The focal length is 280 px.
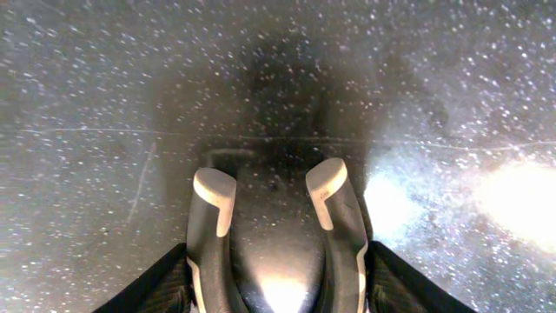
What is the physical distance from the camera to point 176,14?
7.9 cm

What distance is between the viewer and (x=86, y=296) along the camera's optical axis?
103 mm

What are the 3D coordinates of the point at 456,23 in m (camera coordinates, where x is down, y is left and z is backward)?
(-0.039, -0.053, -0.081)

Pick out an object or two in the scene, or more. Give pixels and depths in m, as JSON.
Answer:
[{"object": "pliers", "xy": [214, 216], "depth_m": 0.082}]

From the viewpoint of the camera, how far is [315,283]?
0.336ft

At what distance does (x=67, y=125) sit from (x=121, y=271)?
54mm

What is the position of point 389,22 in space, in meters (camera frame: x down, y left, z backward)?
(-0.039, -0.034, -0.080)

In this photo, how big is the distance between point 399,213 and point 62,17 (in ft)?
0.392

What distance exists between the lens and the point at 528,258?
3.97 inches

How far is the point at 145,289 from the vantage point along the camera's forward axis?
7.1 centimetres

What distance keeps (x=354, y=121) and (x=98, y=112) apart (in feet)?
0.257

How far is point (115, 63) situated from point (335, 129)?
0.226ft

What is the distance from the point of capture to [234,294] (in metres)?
0.096

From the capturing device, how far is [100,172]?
0.090m

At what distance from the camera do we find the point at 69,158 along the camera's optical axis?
8.9 centimetres
